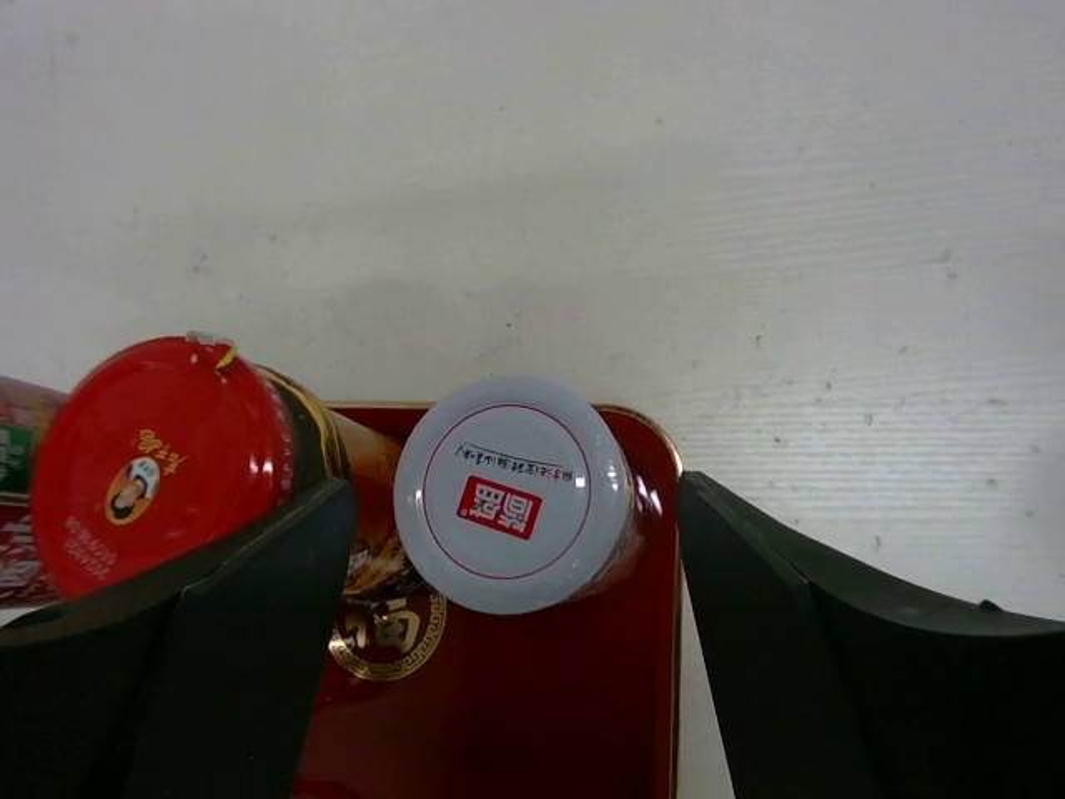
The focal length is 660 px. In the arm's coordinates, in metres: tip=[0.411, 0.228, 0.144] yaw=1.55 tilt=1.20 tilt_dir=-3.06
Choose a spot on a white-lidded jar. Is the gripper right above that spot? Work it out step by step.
White-lidded jar: at (516, 495)
Going straight down, the gripper lands at: (531, 501)
Error right in the picture ≈ -0.003 m
Error up in the picture ≈ 0.001 m
Picture right, in the arm's axes = (cos(yaw), sin(yaw)) = (cos(1.55), sin(1.55)) = (0.021, 1.000)
Picture up, in the arm's axes = (-sin(yaw), cos(yaw)) = (-1.000, 0.021)
Move = error right * picture right + error up * picture up = -0.003 * (0.021, 1.000) + 0.001 * (-1.000, 0.021) = (-0.001, -0.003) m
Goal = tip + move = (0.411, 0.228) + (-0.001, -0.003) = (0.410, 0.225) m
Distance to move = sqrt((-0.001)^2 + (-0.003)^2) = 0.003 m
Lined up (within 0.02 m)? 0.003 < 0.02, so yes
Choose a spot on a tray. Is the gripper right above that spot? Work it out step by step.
Tray: at (445, 699)
Going straight down, the gripper lands at: (531, 501)
Error right in the picture ≈ -0.060 m
Error up in the picture ≈ -0.058 m
Picture right, in the arm's axes = (cos(yaw), sin(yaw)) = (cos(1.55), sin(1.55)) = (0.021, 1.000)
Picture up, in the arm's axes = (-sin(yaw), cos(yaw)) = (-1.000, 0.021)
Move = error right * picture right + error up * picture up = -0.060 * (0.021, 1.000) + (-0.058) * (-1.000, 0.021) = (0.057, -0.061) m
Goal = tip + move = (0.411, 0.228) + (0.057, -0.061) = (0.468, 0.167) m
Distance to move = sqrt(0.057^2 + (-0.061)^2) = 0.083 m
Lined up (within 0.02 m)? 0.083 >= 0.02, so no
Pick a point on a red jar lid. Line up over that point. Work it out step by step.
Red jar lid: at (163, 453)
Going straight down, the gripper lands at: (531, 501)
Error right in the picture ≈ -0.073 m
Error up in the picture ≈ 0.006 m
Picture right, in the arm's axes = (cos(yaw), sin(yaw)) = (cos(1.55), sin(1.55)) = (0.021, 1.000)
Picture up, in the arm's axes = (-sin(yaw), cos(yaw)) = (-1.000, 0.021)
Move = error right * picture right + error up * picture up = -0.073 * (0.021, 1.000) + 0.006 * (-1.000, 0.021) = (-0.008, -0.073) m
Goal = tip + move = (0.411, 0.228) + (-0.008, -0.073) = (0.403, 0.155) m
Distance to move = sqrt((-0.008)^2 + (-0.073)^2) = 0.073 m
Lined up already (within 0.02 m)? 0.073 >= 0.02, so no
